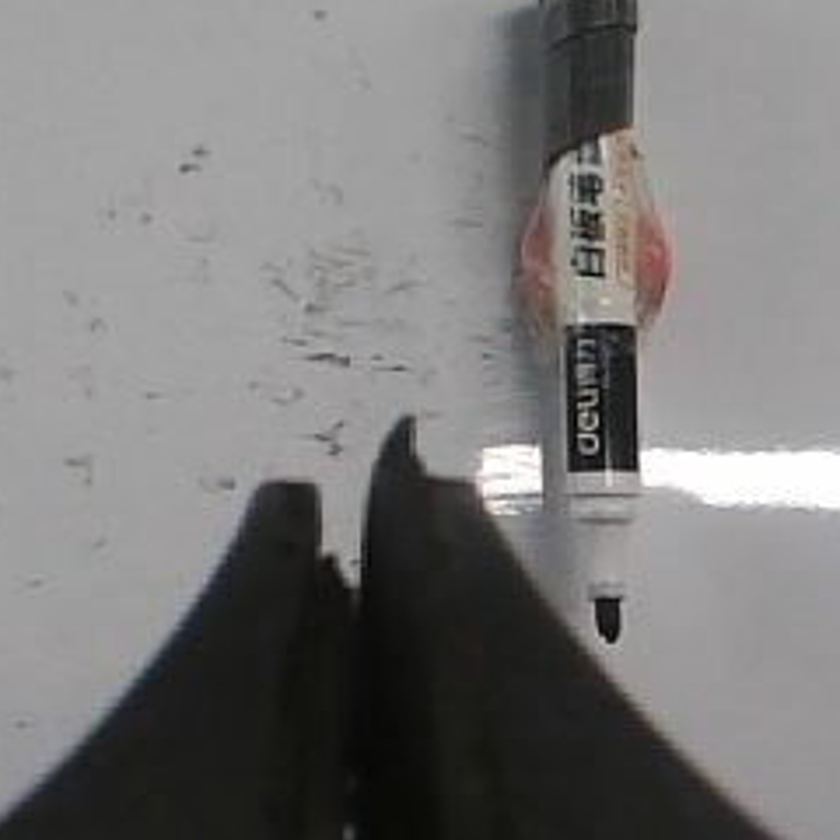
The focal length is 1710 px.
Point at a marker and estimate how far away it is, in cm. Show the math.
Position in the image: (593, 257)
Opposite edges: (523, 285), (666, 285)
Size in pixels = 666 − 523 = 143 px
Actual size ≈ 2.8 cm
Depth = focal length × actual size ÷ size in pixels = 1710 × 2.8 ÷ 143 = 33.5 cm
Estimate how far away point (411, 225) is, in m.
0.352
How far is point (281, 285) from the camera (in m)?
0.349
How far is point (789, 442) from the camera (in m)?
0.340
